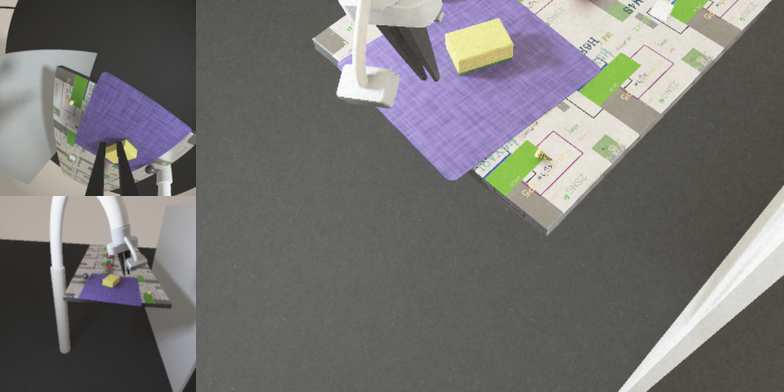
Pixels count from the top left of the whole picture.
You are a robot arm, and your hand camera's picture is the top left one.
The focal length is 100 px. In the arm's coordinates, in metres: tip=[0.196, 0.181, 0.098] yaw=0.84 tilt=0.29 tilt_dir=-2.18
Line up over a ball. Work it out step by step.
Ball: pixel (149, 169)
Where the gripper would land: (125, 103)
Offset right in the image: about 0.116 m
Offset up in the image: about -0.240 m
Image right, in the arm's axes = (cos(yaw), sin(yaw)) = (cos(0.84), sin(0.84)) = (0.667, 0.745)
Image up, in the arm's axes = (-sin(yaw), cos(yaw)) = (-0.745, 0.667)
Move = offset right * image right + offset up * image up = 0.116 * (0.667, 0.745) + (-0.240) * (-0.745, 0.667) = (0.256, -0.074) m
Goal = tip + move = (0.196, 0.181) + (0.256, -0.074) = (0.452, 0.107) m
Length of the move = sqrt(0.256^2 + (-0.074)^2) = 0.266 m
Lined up before moving (within 0.02 m)? 0.266 >= 0.02, so no
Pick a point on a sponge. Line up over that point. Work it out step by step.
Sponge: pixel (128, 149)
Where the gripper would land: (125, 103)
Offset right in the image: about 0.022 m
Offset up in the image: about -0.124 m
Image right, in the arm's axes = (cos(yaw), sin(yaw)) = (cos(0.84), sin(0.84)) = (0.667, 0.745)
Image up, in the arm's axes = (-sin(yaw), cos(yaw)) = (-0.745, 0.667)
Move = offset right * image right + offset up * image up = 0.022 * (0.667, 0.745) + (-0.124) * (-0.745, 0.667) = (0.107, -0.066) m
Goal = tip + move = (0.196, 0.181) + (0.107, -0.066) = (0.303, 0.115) m
Length of the move = sqrt(0.107^2 + (-0.066)^2) = 0.126 m
Lined up before moving (within 0.02 m)? 0.126 >= 0.02, so no
